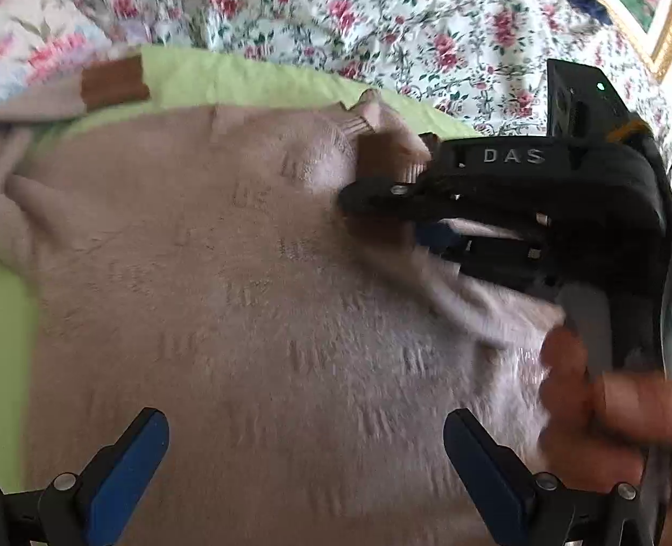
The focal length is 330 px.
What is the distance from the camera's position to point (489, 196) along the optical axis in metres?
0.112

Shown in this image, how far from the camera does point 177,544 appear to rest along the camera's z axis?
0.087 m

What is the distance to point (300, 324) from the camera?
0.175 m

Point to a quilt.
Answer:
[367,18]

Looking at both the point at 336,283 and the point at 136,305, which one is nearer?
the point at 136,305

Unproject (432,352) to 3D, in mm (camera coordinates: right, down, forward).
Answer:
(60, 47, 196)

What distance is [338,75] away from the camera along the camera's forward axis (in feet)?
1.297

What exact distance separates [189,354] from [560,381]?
17.3 cm

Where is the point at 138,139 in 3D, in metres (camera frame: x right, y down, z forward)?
(-0.152, -0.112, 0.217)

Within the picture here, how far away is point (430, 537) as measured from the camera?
115 mm

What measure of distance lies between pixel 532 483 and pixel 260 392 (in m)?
0.121

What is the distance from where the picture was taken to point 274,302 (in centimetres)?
17.7

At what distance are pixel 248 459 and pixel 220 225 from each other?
13.3 cm

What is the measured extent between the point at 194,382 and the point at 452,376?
0.485ft

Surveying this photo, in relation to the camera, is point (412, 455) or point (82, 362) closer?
point (82, 362)

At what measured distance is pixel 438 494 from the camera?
0.139 m

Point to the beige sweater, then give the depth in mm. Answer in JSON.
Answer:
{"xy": [259, 303], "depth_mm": 173}

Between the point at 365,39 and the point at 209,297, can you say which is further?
the point at 365,39

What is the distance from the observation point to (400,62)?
0.375 meters
